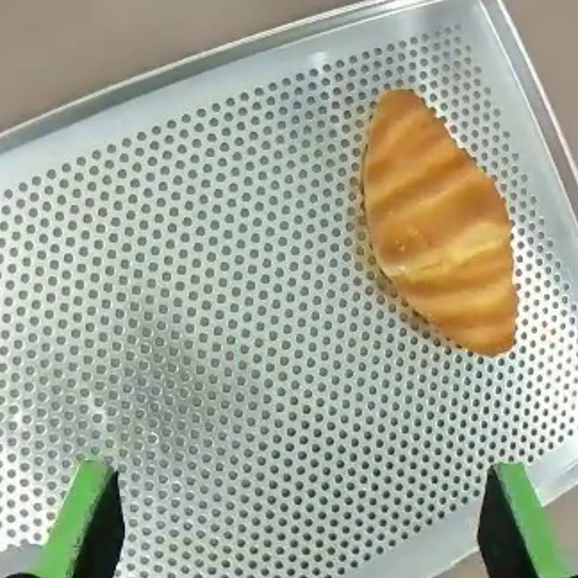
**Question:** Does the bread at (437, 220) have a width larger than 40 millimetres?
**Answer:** Yes.

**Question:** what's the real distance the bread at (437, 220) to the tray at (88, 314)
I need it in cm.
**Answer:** roughly 17.5 centimetres

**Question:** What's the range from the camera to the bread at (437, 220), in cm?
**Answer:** About 30.1 centimetres from the camera.

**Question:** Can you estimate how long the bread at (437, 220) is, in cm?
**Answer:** I'd guess 12.0 centimetres.

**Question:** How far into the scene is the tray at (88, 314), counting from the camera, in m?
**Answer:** 0.305 metres.

